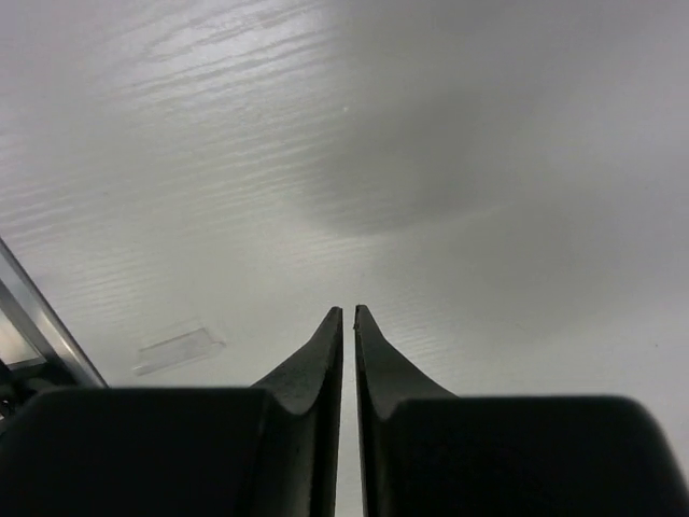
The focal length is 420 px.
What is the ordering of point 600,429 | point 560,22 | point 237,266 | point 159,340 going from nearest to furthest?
point 600,429, point 560,22, point 237,266, point 159,340

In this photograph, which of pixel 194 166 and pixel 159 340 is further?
pixel 159 340

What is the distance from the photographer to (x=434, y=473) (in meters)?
0.03

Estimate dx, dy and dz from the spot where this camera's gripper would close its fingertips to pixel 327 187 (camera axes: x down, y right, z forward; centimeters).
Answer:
(-4.8, -0.8, 2.1)

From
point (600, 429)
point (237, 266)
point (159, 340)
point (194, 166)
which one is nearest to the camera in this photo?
point (600, 429)

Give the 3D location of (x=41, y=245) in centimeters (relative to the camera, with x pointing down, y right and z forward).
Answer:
(-0.7, -13.5, 18.3)

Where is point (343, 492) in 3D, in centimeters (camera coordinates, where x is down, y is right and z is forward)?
(14.6, -0.4, 26.4)

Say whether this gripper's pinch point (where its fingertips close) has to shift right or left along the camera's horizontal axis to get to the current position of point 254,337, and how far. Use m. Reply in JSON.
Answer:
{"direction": "left", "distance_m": 0.045}

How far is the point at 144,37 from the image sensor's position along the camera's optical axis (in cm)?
14.4

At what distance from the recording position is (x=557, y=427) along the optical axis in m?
0.03

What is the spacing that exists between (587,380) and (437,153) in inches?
5.82

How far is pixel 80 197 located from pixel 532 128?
0.597ft

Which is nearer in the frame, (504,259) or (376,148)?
(376,148)

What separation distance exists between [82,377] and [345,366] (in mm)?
137

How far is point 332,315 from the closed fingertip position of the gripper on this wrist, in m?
0.02

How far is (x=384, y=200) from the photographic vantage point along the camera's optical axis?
172mm

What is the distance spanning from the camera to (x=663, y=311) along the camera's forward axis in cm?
19.7

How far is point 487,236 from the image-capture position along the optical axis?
0.589 ft

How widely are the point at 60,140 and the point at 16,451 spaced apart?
167mm

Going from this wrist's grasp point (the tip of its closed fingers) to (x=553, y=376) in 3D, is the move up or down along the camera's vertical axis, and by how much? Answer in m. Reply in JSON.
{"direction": "down", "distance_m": 0.041}

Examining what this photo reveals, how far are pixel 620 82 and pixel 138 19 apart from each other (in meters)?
0.17

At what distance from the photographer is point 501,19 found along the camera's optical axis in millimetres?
141

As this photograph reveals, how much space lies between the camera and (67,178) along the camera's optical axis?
0.17 metres

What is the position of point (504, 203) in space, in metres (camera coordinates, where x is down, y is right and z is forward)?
(-0.023, 0.063, 0.172)

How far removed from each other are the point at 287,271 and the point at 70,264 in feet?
0.32

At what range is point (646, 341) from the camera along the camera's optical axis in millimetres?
205

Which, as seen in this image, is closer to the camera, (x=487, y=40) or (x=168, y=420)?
(x=168, y=420)
